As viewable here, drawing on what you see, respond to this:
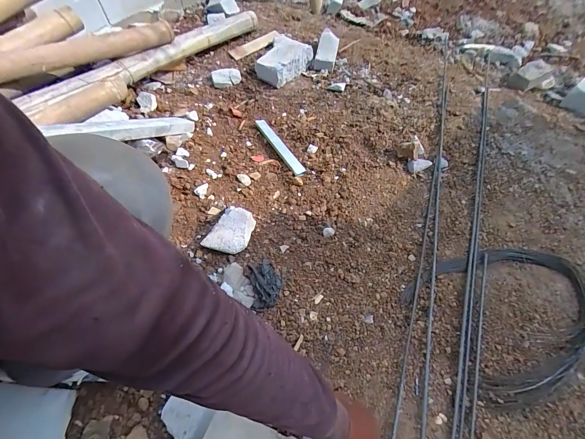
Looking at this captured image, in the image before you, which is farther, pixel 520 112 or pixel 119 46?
pixel 520 112

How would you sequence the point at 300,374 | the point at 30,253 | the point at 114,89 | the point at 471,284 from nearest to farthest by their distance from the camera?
the point at 30,253 → the point at 300,374 → the point at 471,284 → the point at 114,89

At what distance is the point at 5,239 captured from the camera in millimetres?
128

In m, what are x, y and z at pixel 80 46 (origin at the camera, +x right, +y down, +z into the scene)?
(-0.622, -0.508, 0.820)

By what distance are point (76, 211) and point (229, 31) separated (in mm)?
1241

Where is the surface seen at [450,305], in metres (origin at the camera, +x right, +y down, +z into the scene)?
(0.345, 0.188, 0.611)

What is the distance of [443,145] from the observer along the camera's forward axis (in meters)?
0.851

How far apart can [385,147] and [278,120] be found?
0.358 meters

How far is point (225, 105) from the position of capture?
3.202 ft

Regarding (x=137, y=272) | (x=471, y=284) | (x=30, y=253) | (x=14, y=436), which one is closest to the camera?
(x=30, y=253)

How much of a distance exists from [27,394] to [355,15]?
1568 millimetres

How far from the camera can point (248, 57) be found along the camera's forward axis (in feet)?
3.749

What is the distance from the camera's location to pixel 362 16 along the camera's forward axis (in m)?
1.241

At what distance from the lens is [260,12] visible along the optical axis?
127.0 cm

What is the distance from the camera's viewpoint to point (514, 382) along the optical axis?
51.6cm

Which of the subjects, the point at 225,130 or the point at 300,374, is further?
the point at 225,130

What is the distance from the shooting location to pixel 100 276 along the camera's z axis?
157 millimetres

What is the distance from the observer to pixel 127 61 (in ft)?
2.868

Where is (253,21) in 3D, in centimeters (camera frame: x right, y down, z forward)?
(-16.7, -85.4, 120.7)

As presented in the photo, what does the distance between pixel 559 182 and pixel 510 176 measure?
0.441 feet

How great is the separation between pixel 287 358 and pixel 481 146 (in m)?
0.898

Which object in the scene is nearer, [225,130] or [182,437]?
[182,437]

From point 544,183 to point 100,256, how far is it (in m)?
1.050
